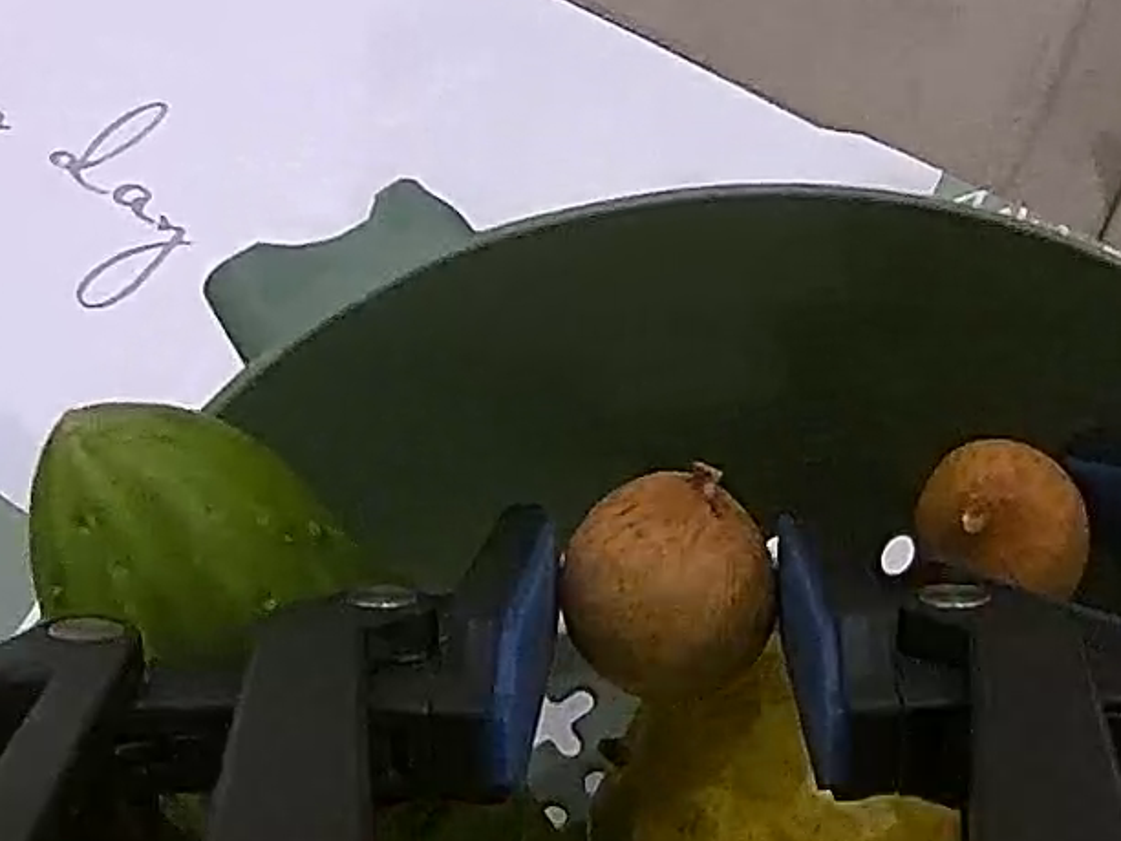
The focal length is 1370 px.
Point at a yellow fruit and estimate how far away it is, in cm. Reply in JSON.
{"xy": [767, 805], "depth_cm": 15.4}
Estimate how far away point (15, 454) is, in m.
0.22
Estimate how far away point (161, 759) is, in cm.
9.0
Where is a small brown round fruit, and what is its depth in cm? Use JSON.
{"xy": [668, 584], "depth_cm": 14.3}
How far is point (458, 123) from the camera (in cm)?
27.2
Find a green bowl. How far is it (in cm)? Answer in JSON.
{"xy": [767, 315], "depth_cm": 18.9}
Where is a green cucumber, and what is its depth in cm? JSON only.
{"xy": [163, 523], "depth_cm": 11.9}
